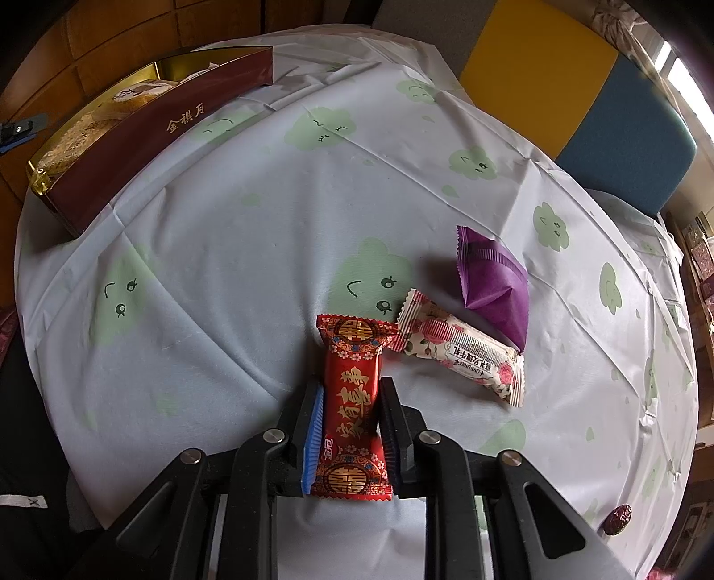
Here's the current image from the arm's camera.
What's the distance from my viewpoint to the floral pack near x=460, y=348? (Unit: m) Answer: 0.122 m
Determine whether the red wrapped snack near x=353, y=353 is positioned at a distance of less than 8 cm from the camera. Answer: No
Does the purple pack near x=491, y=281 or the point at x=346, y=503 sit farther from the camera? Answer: The purple pack near x=491, y=281
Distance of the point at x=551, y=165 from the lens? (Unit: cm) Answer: 23.8 cm
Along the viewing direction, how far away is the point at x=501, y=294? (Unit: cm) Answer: 12.4 cm
